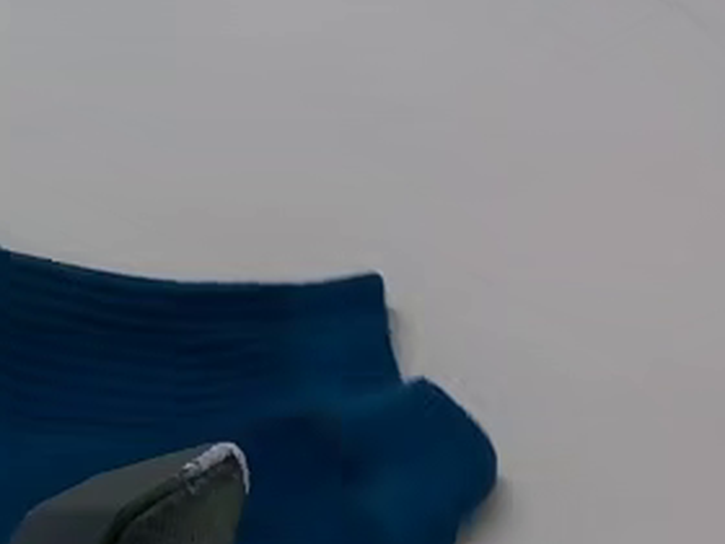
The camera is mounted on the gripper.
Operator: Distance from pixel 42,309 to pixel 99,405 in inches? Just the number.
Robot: 0.9
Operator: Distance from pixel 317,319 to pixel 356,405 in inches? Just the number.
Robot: 0.9
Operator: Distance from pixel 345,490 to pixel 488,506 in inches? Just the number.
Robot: 0.9
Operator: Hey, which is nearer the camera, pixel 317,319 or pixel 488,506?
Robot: pixel 488,506
